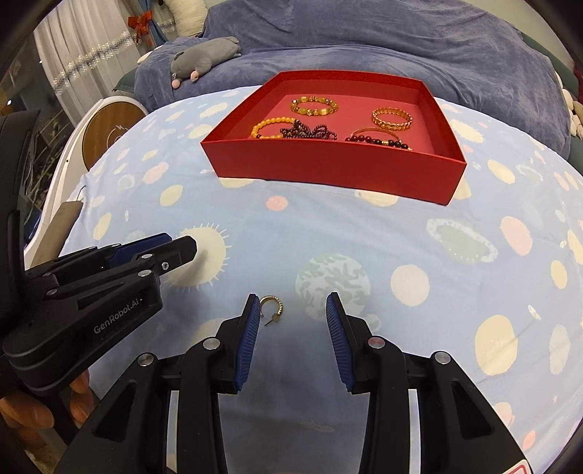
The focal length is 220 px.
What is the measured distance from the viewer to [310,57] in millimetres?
682

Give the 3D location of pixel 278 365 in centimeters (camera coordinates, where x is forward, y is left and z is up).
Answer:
(12.7, 0.9, -7.5)

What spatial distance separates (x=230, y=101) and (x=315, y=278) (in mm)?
410

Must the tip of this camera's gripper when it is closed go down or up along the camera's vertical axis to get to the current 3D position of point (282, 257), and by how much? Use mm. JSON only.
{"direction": "up", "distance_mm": 28}

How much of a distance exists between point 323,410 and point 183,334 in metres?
0.11

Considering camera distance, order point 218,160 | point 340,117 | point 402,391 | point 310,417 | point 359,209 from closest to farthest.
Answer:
point 402,391
point 310,417
point 359,209
point 218,160
point 340,117

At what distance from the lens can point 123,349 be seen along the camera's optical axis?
142 millimetres

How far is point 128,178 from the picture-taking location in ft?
0.96

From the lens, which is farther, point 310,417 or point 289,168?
point 289,168

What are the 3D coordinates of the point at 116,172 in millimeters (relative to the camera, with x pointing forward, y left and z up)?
(324, 345, 143)

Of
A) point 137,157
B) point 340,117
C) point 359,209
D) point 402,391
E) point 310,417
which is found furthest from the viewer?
point 137,157

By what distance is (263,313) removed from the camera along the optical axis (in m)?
0.15

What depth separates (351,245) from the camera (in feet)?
0.54

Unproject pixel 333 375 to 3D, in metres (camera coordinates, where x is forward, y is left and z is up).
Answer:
(0.119, -0.025, -0.078)

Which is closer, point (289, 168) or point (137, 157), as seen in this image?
point (289, 168)

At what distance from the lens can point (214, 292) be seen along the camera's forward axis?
161 mm

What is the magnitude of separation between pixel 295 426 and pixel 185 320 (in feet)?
0.36

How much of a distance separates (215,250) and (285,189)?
8.4 centimetres

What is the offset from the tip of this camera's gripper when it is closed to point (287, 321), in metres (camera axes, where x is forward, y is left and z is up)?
(0.013, 0.004, -0.013)

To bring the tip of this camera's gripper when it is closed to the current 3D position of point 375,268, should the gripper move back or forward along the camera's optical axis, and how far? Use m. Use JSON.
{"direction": "forward", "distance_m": 0.022}

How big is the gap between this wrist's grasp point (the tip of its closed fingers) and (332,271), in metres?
0.04

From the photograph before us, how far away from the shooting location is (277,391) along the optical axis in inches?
4.66

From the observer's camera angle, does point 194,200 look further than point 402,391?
Yes

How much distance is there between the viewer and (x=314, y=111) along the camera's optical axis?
277 millimetres

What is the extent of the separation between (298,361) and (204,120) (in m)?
0.40

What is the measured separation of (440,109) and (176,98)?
1.17 metres

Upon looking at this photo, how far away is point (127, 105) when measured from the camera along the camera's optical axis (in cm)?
75.5
